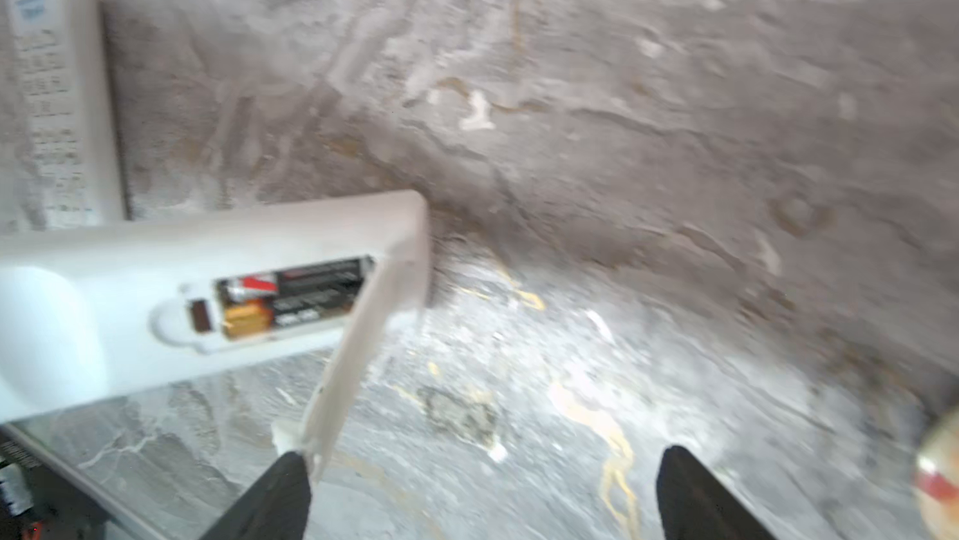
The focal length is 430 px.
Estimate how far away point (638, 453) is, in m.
0.150
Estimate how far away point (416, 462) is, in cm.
18.8
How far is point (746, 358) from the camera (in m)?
0.134
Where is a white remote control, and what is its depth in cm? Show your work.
Pixel: (51, 0)
Edge pixels: (28, 105), (108, 91)
Apparent size = sqrt((108 - 28)^2 + (105 - 91)^2) = 81 px
Actual size ≈ 4.2 cm
Distance = focal length * actual size / apparent size = 430 * 4.2 / 81 = 22.3 cm
